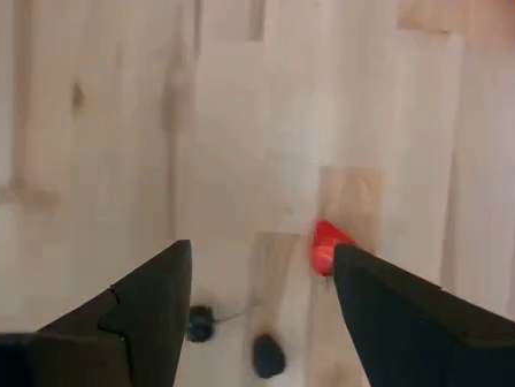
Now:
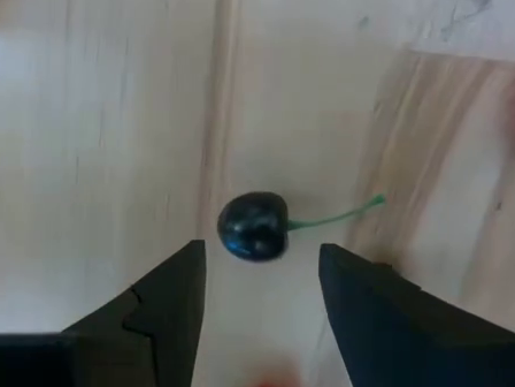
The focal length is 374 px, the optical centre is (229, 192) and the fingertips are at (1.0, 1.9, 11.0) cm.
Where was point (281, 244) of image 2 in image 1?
[209, 332]
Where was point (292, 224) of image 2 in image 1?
[215, 319]
